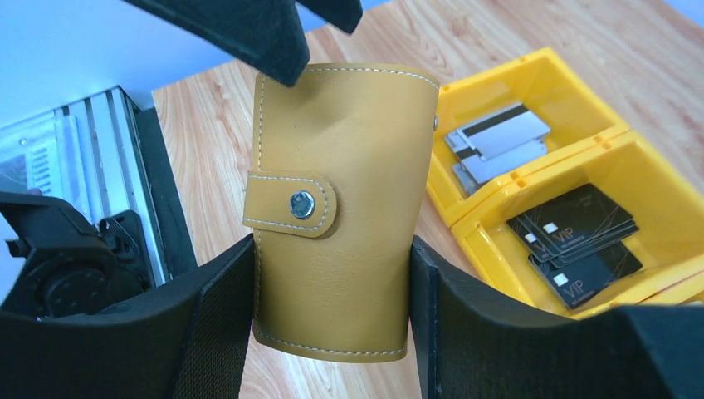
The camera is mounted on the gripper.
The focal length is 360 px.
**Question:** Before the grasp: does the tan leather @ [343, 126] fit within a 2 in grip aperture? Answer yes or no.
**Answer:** no

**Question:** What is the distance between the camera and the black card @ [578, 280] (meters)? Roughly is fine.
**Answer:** roughly 0.32 m

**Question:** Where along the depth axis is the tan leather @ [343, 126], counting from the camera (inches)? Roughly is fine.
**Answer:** roughly 5 in

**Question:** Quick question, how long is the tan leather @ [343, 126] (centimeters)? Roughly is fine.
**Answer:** roughly 10 cm

